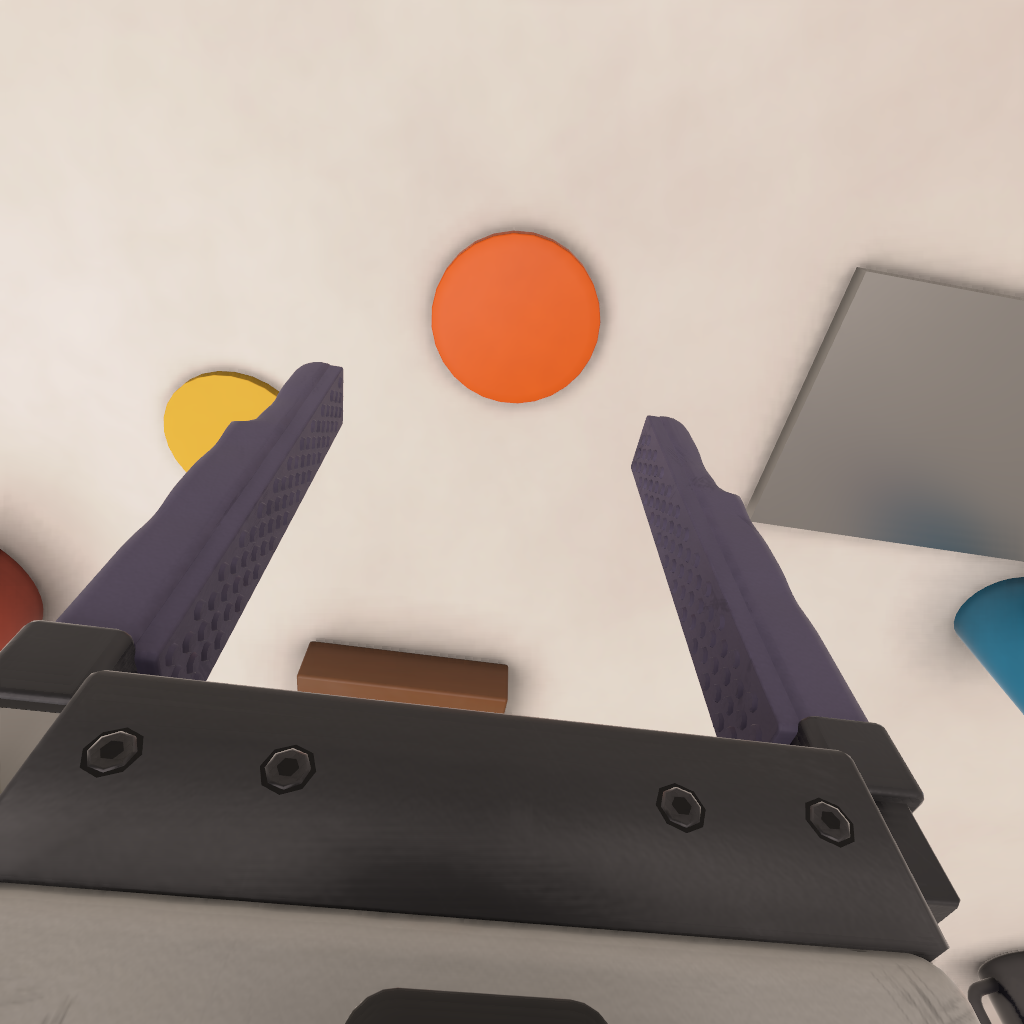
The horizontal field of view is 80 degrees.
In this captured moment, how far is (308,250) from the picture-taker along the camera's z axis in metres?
0.241

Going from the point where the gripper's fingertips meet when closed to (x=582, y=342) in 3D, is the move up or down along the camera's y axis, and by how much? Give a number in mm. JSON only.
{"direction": "up", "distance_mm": 45}

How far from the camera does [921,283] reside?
239 millimetres

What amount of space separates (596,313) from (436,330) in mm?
66

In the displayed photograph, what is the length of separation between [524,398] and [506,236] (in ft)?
0.217

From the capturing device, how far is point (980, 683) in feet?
1.243

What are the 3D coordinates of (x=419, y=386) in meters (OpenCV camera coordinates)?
(-0.042, -0.056, 0.273)

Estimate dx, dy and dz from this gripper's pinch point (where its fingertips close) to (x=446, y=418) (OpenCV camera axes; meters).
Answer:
(-0.025, -0.018, 0.115)

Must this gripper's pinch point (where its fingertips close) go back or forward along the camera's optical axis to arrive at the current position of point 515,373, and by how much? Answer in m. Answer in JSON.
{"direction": "forward", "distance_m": 0.095}

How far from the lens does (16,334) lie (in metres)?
0.261

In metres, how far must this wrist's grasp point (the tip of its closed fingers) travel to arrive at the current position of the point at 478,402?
0.114

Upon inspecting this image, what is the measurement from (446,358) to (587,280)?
2.59 inches

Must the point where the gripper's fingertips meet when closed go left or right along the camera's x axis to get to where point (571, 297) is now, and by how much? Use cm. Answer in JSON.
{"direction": "right", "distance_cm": 2.9}

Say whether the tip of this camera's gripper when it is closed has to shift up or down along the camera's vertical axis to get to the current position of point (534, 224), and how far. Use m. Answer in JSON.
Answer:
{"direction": "up", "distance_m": 0.086}

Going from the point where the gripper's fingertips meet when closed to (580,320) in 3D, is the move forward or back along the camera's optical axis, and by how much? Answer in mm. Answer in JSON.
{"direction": "forward", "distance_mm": 82}

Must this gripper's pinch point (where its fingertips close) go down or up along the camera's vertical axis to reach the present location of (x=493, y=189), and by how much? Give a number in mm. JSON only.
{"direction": "up", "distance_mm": 96}

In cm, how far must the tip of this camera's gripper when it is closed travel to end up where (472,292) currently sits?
9.9

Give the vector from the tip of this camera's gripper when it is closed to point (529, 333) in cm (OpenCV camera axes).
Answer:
(1.2, -4.8, 8.5)

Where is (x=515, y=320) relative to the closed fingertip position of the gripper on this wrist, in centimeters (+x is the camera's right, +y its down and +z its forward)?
(0.6, -5.3, 8.2)

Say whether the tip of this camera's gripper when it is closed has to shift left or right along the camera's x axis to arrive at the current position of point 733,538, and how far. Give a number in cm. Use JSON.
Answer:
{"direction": "right", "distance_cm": 4.8}
